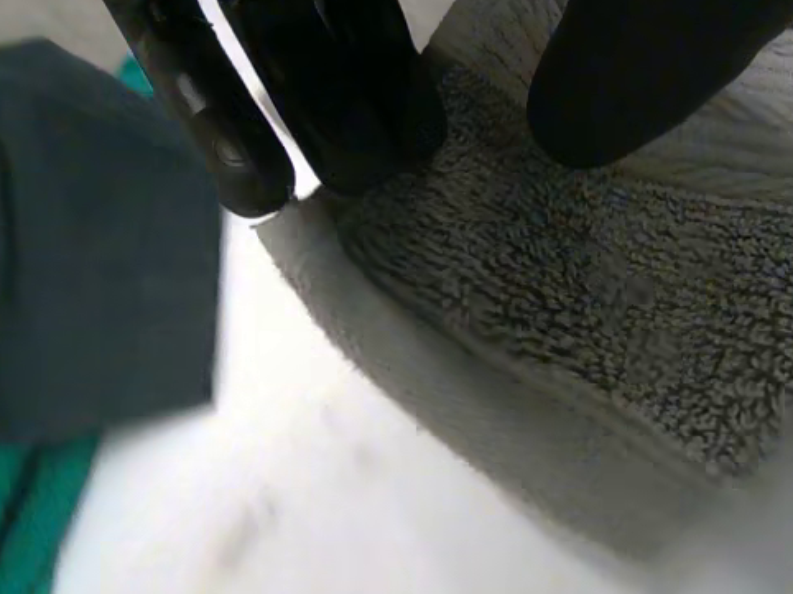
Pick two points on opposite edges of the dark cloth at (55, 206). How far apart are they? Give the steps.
Actual size ≈ 18.0 cm
Endpoints: (55, 46), (55, 441)
Size in the image = 441 − 46 = 395 px
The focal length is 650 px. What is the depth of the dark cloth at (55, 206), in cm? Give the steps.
Distance = focal length × actual size ÷ size in the image = 650 × 18.0 ÷ 395 = 29.6 cm
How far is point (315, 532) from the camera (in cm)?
18.2
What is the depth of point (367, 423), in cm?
19.0
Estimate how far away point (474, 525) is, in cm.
15.6
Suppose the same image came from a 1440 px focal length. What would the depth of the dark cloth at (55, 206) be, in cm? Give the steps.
Distance = focal length × actual size ÷ size in the image = 1440 × 18.0 ÷ 395 = 65.6 cm
